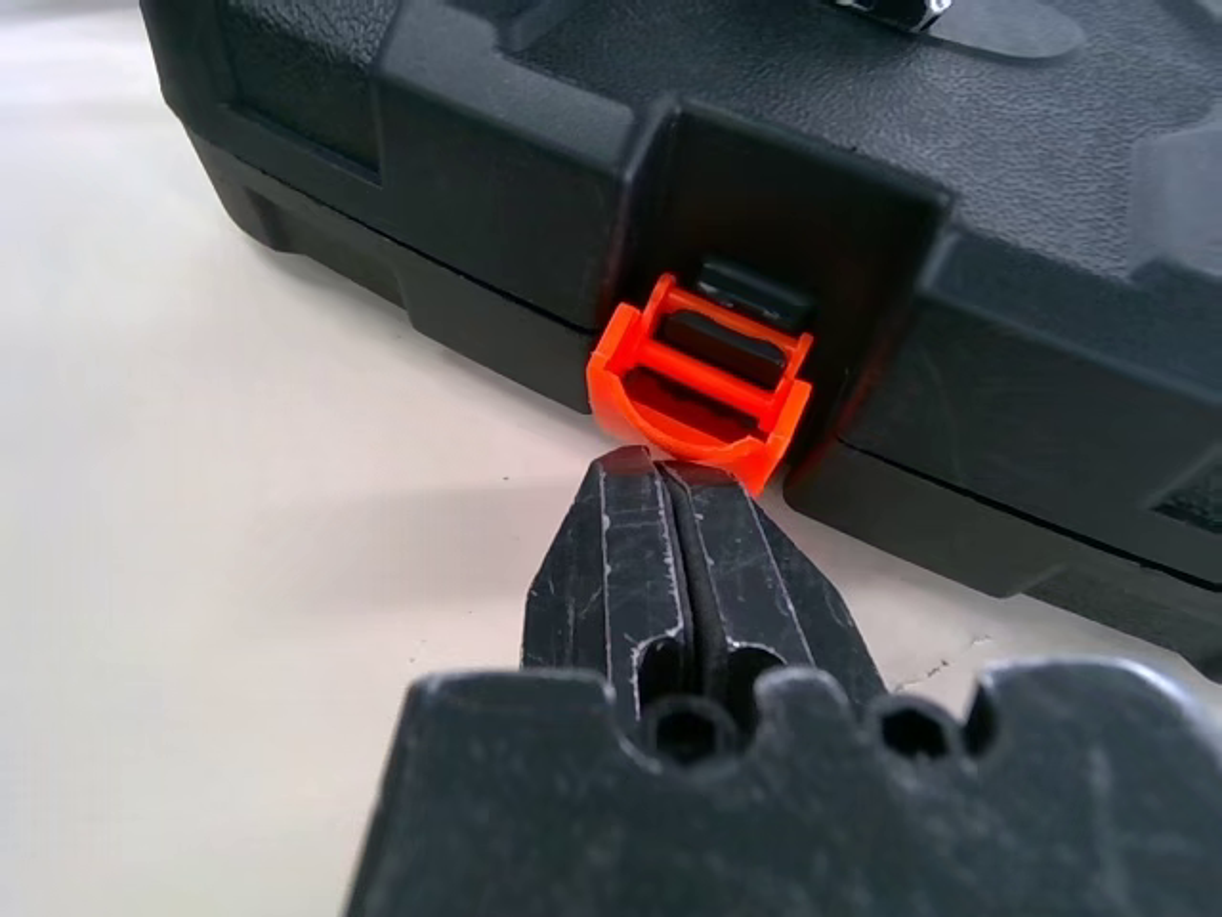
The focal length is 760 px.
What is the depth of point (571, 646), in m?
0.06
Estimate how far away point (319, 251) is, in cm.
14.4
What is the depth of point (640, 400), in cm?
10.6
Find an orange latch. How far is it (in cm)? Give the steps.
Location: (695, 373)
Endpoints: (600, 336), (799, 421)
Span in pixels = sqrt((799 - 600)^2 + (421 - 336)^2) = 216 px
Actual span ≈ 2.8 cm
Depth = focal length * actual span / span in pixels = 760 * 2.8 / 216 = 9.9 cm
